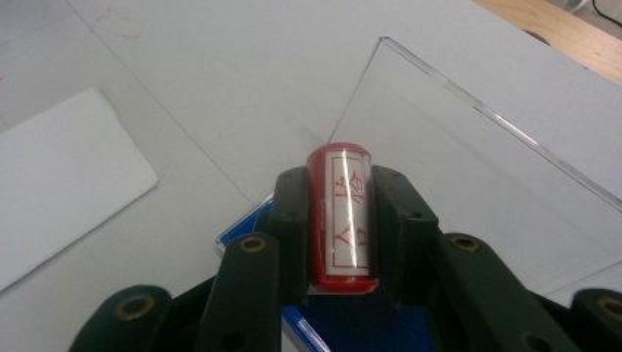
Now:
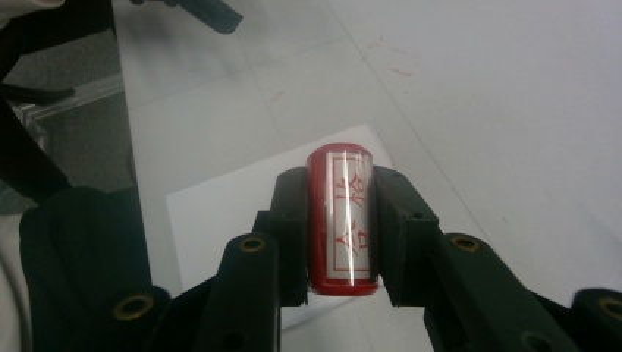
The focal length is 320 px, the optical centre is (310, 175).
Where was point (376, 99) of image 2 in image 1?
[104, 64]
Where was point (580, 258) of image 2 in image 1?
[276, 148]
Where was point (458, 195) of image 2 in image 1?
[179, 127]
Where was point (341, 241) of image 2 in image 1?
moved
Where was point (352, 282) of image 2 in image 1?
moved
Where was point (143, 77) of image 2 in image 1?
out of view
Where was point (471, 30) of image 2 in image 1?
out of view
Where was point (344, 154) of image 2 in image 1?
moved
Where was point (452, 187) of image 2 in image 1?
[174, 121]
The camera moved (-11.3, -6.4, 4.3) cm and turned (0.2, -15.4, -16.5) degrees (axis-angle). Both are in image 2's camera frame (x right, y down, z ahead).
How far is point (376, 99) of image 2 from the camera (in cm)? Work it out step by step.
Same point in image 1: (104, 64)
Lens distortion: small
With the camera's turn undone = (104, 64) rotated by (-0.2, 15.4, 16.5) degrees = (243, 40)
Shift in x = 243 - 376 = -133 px
Pixels from centre = 243 - 310 = -67 px
Depth = (focal length * move right - pixels from centre * move ahead) / shift = (320 * (-11.3) - (-67) * 4.3) / (-133) = (-3616 - (-288.1)) / (-133) = -3327.9 / (-133) = 25.0 cm
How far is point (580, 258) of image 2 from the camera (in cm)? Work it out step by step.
Same point in image 1: (276, 148)
Lens distortion: small
With the camera's turn undone = (276, 148) rotated by (-0.2, 15.4, 16.5) degrees = (370, 153)
Shift in x = 370 - 580 = -210 px
Pixels from centre = 370 - 310 = 60 px
Depth = (focal length * move right - pixels from centre * move ahead) / shift = (320 * (-11.3) - 60 * 4.3) / (-210) = (-3616 - 258) / (-210) = -3874 / (-210) = 18.4 cm
